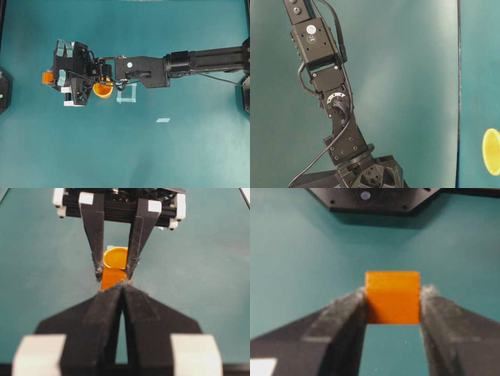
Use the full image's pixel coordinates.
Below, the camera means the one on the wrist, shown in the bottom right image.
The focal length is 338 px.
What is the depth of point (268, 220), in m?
0.345
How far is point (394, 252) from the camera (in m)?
0.344
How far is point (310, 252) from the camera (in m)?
0.333
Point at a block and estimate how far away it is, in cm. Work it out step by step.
Pixel: (392, 297)
Endpoints: (392, 271), (392, 323)
Apparent span = 323 - 271 = 52 px
Physical span: about 2.4 cm
Distance = focal length * physical span / apparent span = 338 * 2.4 / 52 = 15.6 cm
